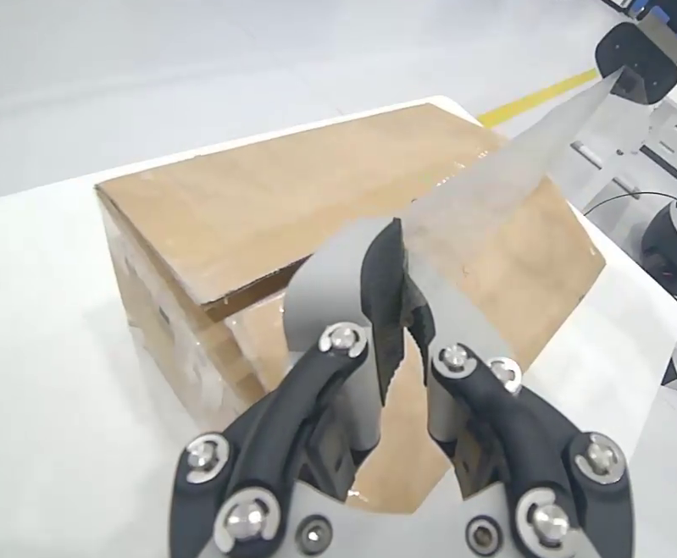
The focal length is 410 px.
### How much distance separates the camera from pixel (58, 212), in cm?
41.1

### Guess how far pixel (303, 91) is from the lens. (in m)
1.754

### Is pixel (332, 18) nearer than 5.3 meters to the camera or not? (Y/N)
Y

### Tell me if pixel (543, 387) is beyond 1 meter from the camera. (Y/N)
N

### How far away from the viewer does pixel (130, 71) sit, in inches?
58.8

